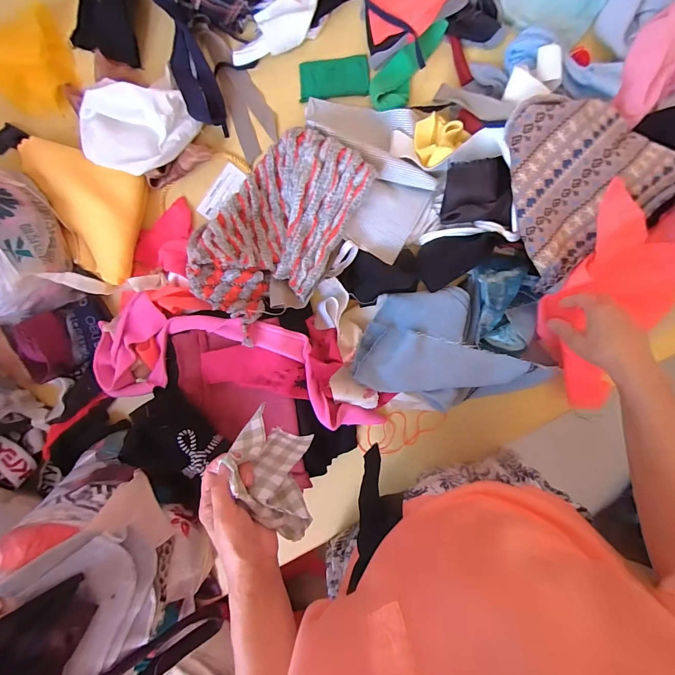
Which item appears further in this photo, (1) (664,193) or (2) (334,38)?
(2) (334,38)

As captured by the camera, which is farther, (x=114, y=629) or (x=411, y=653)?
(x=114, y=629)

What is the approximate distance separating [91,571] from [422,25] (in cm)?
74.5

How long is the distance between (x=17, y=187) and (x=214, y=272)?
0.315 metres

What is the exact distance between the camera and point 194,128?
0.496 metres

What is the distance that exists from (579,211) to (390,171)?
0.823 ft

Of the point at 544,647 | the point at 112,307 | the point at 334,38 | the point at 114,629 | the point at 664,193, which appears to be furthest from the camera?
the point at 112,307

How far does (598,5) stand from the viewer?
45.4 cm

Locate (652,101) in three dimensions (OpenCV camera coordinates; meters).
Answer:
(0.408, -0.305, 0.445)

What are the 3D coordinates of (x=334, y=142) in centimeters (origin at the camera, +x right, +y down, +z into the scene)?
(-0.4, -25.2, 44.2)

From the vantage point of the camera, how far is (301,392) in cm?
49.9

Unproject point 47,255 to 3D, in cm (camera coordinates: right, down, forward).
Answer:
(-42.4, -11.9, 49.7)

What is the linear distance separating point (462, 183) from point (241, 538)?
49.2 centimetres

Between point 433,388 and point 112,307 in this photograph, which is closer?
point 433,388

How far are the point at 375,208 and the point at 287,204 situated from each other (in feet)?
0.405

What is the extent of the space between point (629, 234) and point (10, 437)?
3.329 feet

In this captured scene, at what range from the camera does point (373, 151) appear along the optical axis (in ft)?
1.505

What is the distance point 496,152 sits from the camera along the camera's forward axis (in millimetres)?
462

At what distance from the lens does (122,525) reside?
0.383 m

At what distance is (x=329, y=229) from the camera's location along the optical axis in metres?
0.463

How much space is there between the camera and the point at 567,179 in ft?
1.419

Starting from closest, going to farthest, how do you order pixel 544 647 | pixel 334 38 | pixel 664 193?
pixel 544 647
pixel 664 193
pixel 334 38

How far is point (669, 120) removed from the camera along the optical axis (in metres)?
0.444
